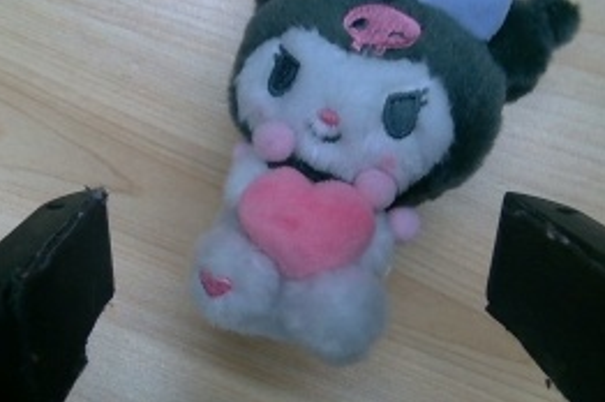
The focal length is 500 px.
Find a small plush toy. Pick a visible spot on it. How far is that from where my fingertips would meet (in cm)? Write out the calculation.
Where the fingertips would meet: at (297, 230), depth ≈ 11.2 cm
Small plush toy: at (389, 51), depth ≈ 11.9 cm
Forward = object depth − fingertip depth = 11.9 − 11.2 = 0.7 cm
Right of the fingertips ≈ 2.2 cm
Down from the fingertips ≈ -4.2 cm
Total distance = √(forward² + right² + down²) = √(0.7² + 2.2² + (-4.2)²) = 4.8 cm
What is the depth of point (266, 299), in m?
0.12
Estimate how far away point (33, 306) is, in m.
0.07
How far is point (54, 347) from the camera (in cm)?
7.3
